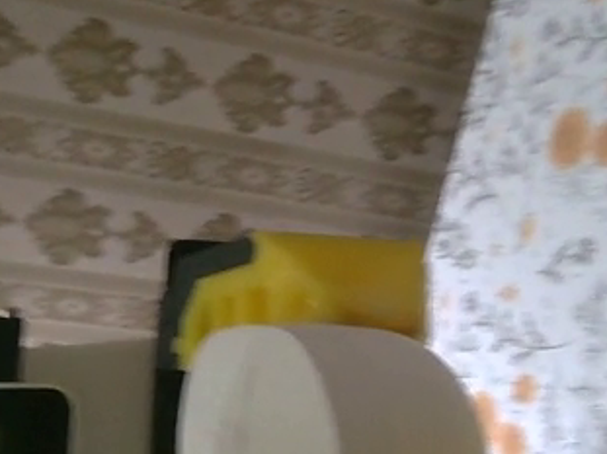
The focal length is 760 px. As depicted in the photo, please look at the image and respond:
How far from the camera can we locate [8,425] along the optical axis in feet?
0.549

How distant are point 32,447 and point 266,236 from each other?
7.7 centimetres

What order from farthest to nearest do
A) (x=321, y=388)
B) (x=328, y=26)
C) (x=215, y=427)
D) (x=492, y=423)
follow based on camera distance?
1. (x=328, y=26)
2. (x=492, y=423)
3. (x=215, y=427)
4. (x=321, y=388)

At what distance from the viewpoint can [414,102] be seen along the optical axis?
695mm

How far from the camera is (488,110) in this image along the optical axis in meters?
0.586

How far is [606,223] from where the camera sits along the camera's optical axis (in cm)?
43.9

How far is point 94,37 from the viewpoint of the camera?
614 mm

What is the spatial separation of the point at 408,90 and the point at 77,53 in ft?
0.943

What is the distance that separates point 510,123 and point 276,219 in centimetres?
23.6

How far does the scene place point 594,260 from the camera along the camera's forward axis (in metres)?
0.444

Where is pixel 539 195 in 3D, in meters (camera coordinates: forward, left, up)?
(0.507, -0.158, 0.021)

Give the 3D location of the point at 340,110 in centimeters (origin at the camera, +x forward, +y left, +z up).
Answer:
(68.1, -3.3, 10.4)

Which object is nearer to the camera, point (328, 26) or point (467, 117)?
point (467, 117)

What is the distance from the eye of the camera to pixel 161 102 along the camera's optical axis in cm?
64.1

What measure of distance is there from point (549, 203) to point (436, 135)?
0.753 ft

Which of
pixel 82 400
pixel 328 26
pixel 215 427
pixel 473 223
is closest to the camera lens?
pixel 215 427

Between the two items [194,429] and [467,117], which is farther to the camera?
[467,117]

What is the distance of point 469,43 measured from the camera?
692mm

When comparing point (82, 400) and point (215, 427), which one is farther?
point (82, 400)

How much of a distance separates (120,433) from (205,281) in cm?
5.4

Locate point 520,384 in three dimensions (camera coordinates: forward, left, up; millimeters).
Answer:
(495, -142, -104)

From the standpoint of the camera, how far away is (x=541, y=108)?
0.519 metres
